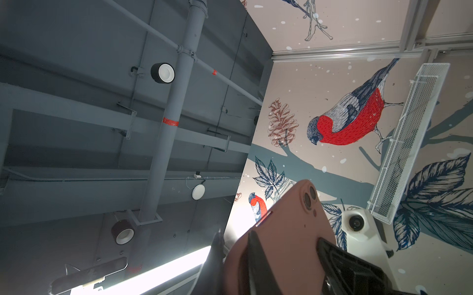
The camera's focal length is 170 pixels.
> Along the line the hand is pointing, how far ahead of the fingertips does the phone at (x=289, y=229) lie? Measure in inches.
The phone at (x=289, y=229): 1.2 inches.
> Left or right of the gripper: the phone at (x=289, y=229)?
right
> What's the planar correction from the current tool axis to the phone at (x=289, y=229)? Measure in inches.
You'd move 1.8 inches right and 1.2 inches down.
